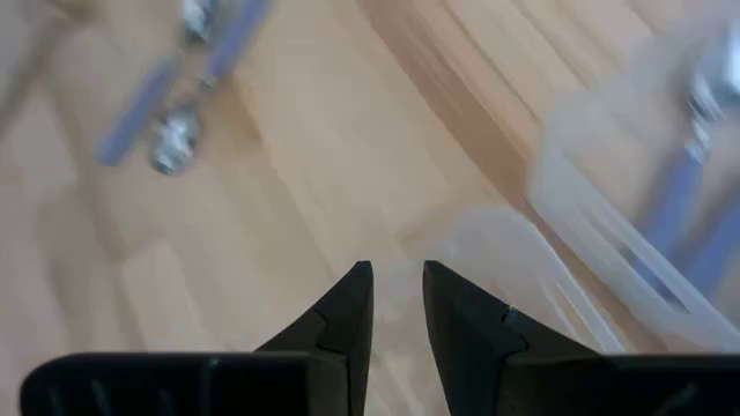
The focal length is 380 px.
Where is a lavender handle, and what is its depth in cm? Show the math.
Location: (113, 146)
Edges: (101, 164), (174, 60)
Span in the image = sqrt((174 - 101)**2 + (164 - 60)**2) = 127 px
True span ~ 9.8 cm
Depth = focal length * true span / span in the image = 380 * 9.8 / 127 = 29.3 cm
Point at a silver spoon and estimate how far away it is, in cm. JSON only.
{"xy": [178, 128], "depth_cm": 27.4}
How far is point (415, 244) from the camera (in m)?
0.234
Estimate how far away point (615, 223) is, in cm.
21.7
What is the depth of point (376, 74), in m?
0.266
